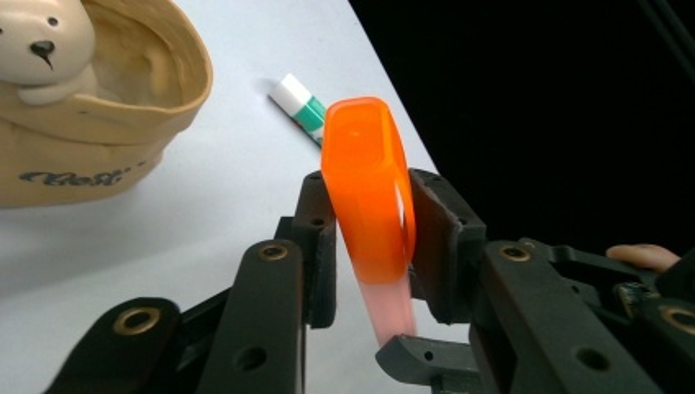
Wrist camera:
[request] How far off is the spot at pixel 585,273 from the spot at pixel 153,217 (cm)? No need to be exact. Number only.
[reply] 21
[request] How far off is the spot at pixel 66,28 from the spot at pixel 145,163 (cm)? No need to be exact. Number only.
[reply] 7
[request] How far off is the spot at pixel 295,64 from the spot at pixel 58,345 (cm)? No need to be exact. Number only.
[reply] 28
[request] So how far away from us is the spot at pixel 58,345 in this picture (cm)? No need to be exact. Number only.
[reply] 14
